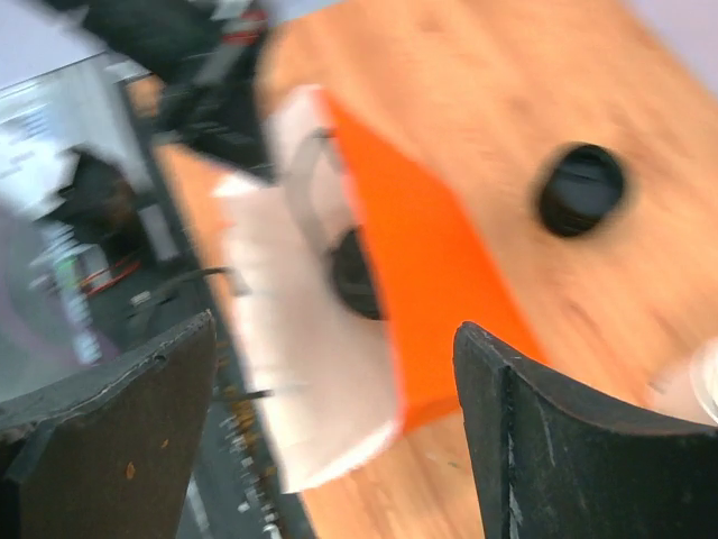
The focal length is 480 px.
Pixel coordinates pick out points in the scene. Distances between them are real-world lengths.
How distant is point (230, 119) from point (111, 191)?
0.796 ft

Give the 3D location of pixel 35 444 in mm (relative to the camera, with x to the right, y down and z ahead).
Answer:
(-44, 24, 65)

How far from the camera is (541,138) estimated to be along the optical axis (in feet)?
2.079

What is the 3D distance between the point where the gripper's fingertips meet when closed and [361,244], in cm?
31.2

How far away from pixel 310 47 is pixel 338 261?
396mm

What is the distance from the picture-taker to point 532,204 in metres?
0.598

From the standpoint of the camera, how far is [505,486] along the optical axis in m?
0.097

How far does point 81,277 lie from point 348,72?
1.458 ft

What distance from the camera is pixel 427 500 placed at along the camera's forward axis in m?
0.487

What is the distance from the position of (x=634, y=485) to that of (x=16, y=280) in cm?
68.9

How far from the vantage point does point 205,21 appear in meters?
0.259

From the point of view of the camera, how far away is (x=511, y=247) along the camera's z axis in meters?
0.581

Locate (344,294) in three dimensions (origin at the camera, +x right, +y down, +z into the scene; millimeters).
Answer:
(-13, 23, 452)

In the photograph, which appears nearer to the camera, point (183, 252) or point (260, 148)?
point (260, 148)

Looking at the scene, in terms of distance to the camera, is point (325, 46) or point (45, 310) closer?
point (45, 310)

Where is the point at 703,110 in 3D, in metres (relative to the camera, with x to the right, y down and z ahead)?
(0.463, -0.213, 0.644)

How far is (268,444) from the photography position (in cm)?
51.8

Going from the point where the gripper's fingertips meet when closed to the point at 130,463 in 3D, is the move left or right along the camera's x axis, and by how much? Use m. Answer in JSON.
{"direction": "left", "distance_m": 0.036}

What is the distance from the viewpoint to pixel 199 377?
5.14 inches

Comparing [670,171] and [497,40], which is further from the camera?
[497,40]

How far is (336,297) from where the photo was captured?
457 millimetres

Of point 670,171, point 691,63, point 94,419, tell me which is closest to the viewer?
point 94,419

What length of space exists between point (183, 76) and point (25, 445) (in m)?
0.255

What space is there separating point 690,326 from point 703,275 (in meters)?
0.067

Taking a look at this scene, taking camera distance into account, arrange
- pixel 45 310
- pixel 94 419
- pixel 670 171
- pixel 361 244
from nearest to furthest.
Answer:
pixel 94 419, pixel 361 244, pixel 45 310, pixel 670 171

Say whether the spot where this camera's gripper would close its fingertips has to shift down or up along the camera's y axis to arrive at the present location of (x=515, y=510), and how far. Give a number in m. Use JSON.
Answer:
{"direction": "down", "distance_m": 0.028}

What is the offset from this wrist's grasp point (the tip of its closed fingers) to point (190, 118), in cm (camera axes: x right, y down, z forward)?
(-9.7, -11.1, 14.6)
